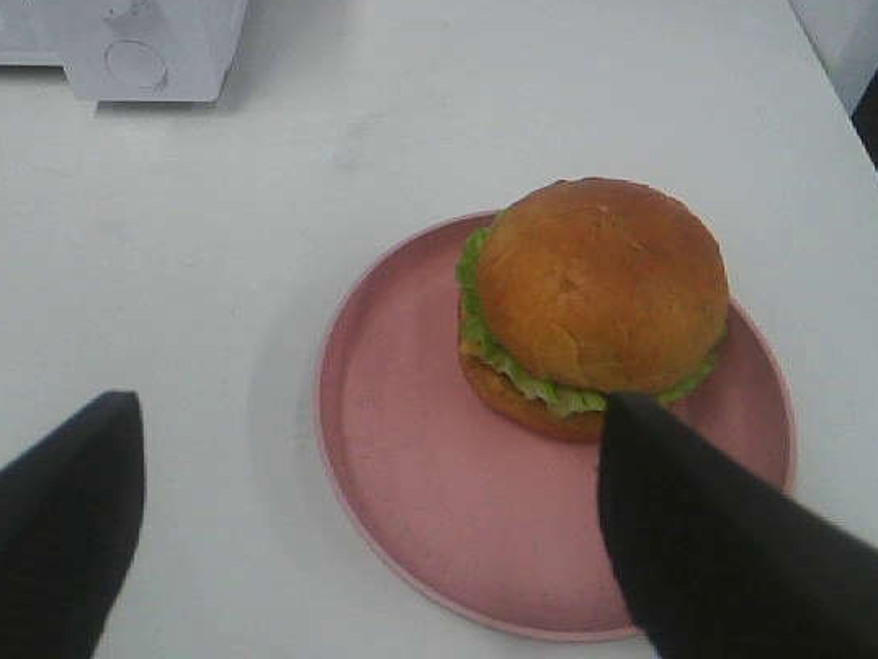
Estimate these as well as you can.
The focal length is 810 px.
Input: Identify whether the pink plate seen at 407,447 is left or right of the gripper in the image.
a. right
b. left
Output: a
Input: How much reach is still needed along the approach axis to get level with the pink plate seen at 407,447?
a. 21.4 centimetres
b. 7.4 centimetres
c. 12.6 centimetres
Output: a
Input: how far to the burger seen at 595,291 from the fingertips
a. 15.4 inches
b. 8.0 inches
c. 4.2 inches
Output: b
